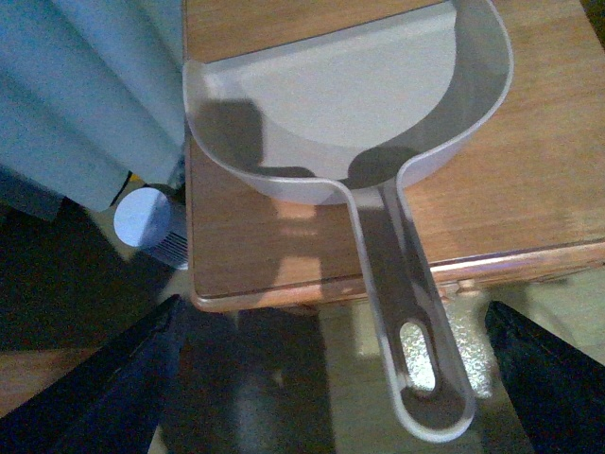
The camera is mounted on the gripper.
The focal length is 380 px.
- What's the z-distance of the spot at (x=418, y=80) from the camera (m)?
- Approx. 0.294 meters.
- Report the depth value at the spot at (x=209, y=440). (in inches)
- Approx. 28.4 inches.
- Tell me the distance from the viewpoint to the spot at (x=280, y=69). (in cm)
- Approx. 31.4 centimeters.
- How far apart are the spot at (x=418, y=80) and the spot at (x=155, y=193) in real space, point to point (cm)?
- Approx. 52.2 centimeters.
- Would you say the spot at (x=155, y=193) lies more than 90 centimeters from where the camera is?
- No.
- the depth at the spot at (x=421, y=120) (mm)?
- Approx. 284 millimeters.
